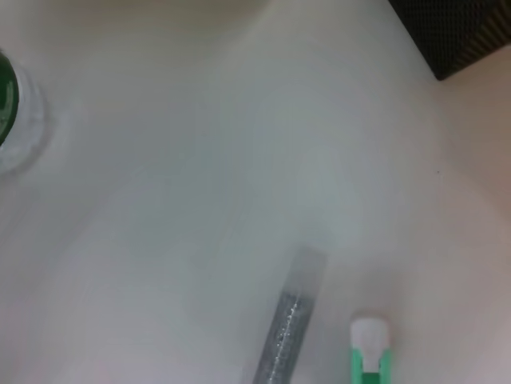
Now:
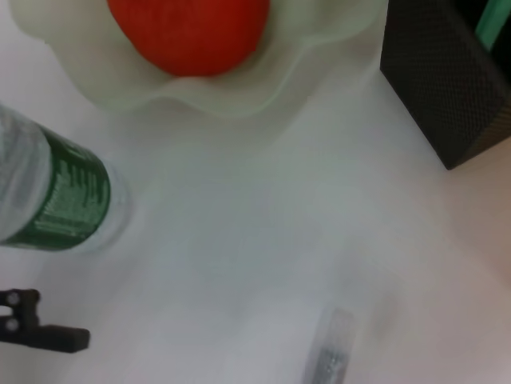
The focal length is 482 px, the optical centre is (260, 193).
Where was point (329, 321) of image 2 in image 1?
[292, 259]
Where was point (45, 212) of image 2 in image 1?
out of view
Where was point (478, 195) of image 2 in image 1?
[474, 111]
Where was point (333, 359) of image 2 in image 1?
[295, 304]
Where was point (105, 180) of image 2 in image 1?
[11, 81]
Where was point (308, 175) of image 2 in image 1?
[272, 87]
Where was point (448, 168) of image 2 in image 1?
[439, 78]
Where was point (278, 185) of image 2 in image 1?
[234, 98]
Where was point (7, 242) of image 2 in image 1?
out of view
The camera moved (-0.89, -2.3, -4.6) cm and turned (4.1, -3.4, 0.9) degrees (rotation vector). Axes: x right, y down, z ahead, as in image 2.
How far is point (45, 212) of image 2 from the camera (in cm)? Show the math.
In image 1: out of view, so can't triangulate
Depth by eye ≈ 20.8 cm
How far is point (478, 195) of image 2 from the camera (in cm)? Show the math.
In image 1: (474, 111)
Lens distortion: small
With the camera's turn undone = (474, 111) rotated by (-4.1, 3.4, -0.9) degrees = (506, 141)
Parallax in y = 141 - 195 = -54 px
Pixels from centre = 141 - 193 = -52 px
Depth = (focal length · move down - pixels from centre · move ahead) / parallax = (482 · (-2.3) - (-52) · (-4.6)) / (-54) = (-1108.6 - 239.2) / (-54) = -1347.8 / (-54) = 25.0 cm
